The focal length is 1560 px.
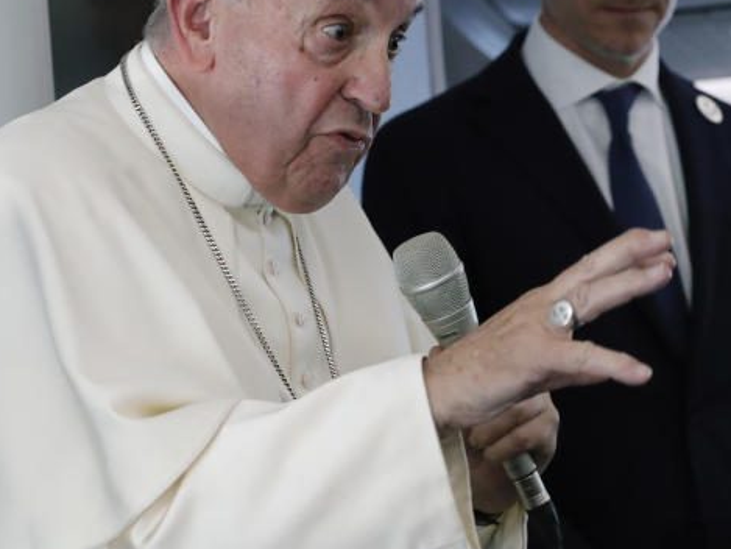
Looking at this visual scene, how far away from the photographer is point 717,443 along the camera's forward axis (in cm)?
252

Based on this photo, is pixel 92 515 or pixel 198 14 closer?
pixel 92 515

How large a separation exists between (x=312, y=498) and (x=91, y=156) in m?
0.49

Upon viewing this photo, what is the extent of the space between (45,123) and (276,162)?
24 cm

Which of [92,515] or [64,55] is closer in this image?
[92,515]

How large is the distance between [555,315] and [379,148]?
4.55ft

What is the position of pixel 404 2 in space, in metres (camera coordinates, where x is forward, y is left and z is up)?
(1.65, -0.04, 0.29)

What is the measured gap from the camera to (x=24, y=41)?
2.13 m

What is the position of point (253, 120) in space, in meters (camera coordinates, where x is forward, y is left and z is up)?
(1.66, 0.12, 0.16)

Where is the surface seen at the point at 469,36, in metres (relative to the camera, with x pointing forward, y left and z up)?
(5.31, -0.36, 0.81)

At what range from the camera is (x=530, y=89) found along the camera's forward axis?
267cm

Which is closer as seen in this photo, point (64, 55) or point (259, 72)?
point (259, 72)

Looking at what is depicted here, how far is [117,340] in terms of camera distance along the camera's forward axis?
1.50 m

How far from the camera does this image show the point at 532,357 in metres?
1.28

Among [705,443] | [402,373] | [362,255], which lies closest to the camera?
[402,373]

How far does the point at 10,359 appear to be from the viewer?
1.48 metres

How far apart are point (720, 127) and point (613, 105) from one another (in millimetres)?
202

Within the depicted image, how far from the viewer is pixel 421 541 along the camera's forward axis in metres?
1.35

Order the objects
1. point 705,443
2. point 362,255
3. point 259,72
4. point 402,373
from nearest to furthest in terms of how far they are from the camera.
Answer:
point 402,373
point 259,72
point 362,255
point 705,443

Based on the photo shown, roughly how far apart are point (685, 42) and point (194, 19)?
437 centimetres

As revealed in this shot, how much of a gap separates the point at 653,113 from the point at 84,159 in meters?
1.38

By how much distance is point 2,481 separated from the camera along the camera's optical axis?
57.9 inches

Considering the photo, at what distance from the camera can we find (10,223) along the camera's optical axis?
1523 millimetres
